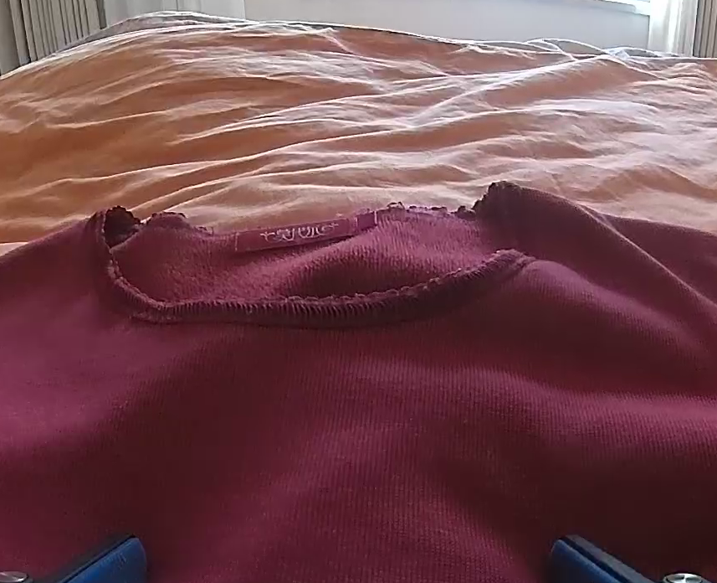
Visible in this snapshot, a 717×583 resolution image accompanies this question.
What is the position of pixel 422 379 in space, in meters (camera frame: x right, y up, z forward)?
(0.017, -0.024, 0.167)

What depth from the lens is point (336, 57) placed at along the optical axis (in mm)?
496

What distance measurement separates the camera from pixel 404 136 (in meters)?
0.352

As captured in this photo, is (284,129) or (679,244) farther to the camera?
(284,129)

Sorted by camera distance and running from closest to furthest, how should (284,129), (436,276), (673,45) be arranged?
(436,276) → (284,129) → (673,45)

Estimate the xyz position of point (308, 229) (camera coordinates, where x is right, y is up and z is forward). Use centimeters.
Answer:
(-1.9, 2.4, 24.1)

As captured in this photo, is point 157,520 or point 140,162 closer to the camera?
point 157,520

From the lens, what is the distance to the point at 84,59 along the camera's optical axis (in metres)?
0.457

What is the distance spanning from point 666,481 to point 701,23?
8.539 feet

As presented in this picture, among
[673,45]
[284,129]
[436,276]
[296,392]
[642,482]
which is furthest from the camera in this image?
[673,45]

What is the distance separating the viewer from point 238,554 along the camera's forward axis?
129 millimetres

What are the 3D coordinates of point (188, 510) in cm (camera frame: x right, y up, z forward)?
(-4.2, -5.3, 14.4)

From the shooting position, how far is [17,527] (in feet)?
0.441

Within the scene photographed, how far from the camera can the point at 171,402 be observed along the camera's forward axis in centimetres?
16.6

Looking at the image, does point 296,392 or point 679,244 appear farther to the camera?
point 679,244

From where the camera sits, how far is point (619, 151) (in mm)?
353

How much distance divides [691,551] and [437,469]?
0.068 m

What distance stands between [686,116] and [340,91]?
0.269 m

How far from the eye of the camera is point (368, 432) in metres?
0.152

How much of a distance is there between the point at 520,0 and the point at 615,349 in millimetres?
2512

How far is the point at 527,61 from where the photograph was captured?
0.534m

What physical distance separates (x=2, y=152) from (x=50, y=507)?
0.325 meters

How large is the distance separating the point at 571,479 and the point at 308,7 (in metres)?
2.512
